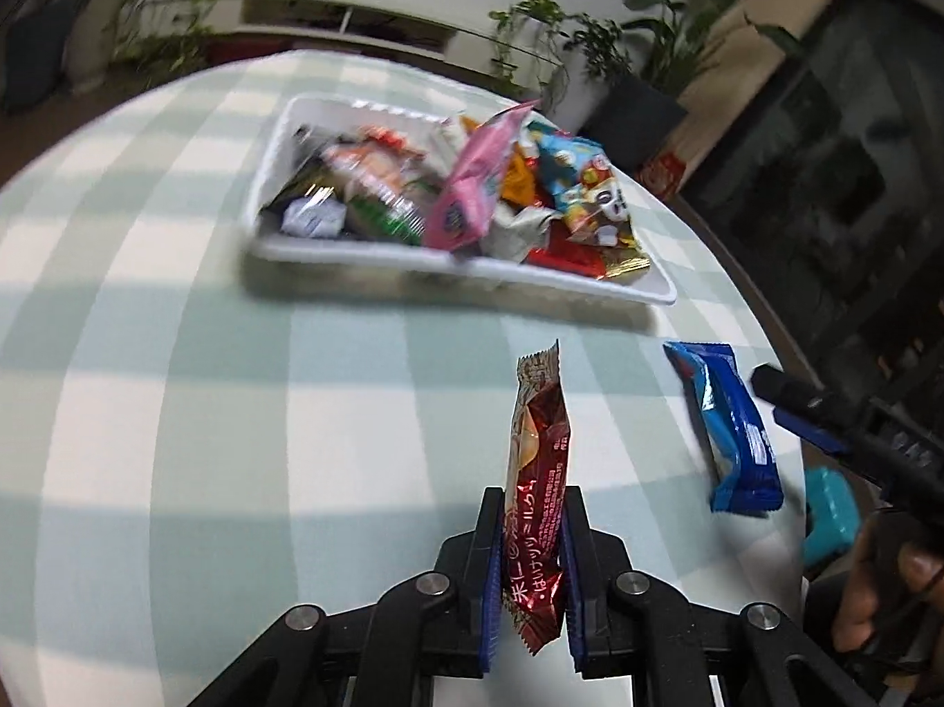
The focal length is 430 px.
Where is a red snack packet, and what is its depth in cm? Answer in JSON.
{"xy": [538, 496], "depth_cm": 10.1}
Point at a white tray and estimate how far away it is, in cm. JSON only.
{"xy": [379, 257], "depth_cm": 16.6}
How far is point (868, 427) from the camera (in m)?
0.144
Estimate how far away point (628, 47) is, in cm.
171.2
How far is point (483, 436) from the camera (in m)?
0.175
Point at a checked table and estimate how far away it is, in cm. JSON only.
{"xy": [199, 392], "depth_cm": 12.3}
